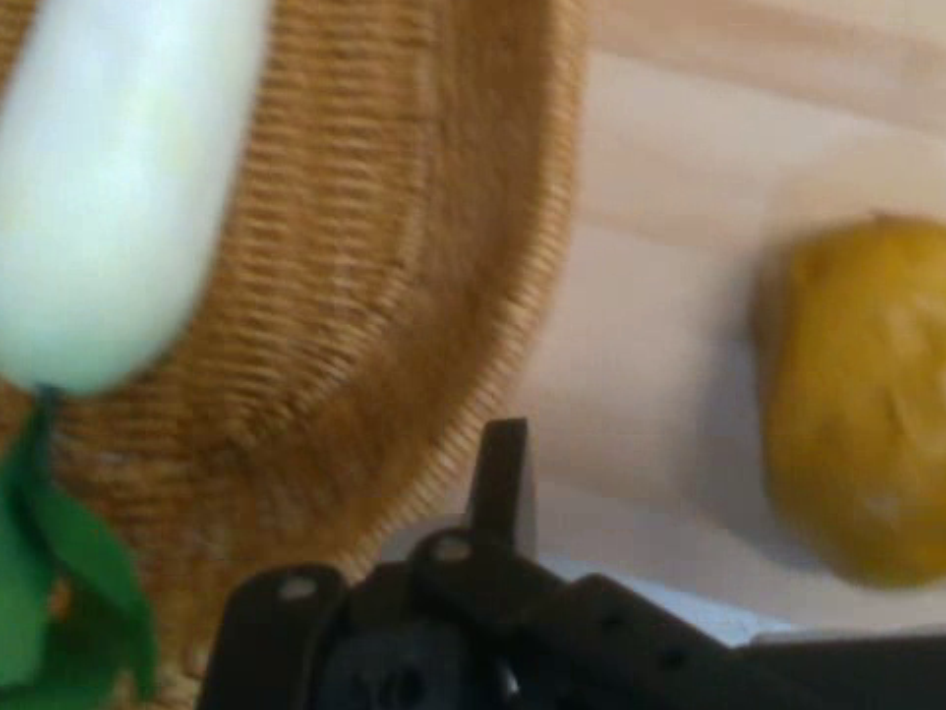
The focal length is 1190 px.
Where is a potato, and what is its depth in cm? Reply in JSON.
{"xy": [882, 392], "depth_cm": 27.4}
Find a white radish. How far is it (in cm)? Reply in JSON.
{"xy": [117, 140], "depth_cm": 27.4}
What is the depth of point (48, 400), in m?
0.282
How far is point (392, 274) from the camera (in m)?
0.326
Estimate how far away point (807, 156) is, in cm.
32.6
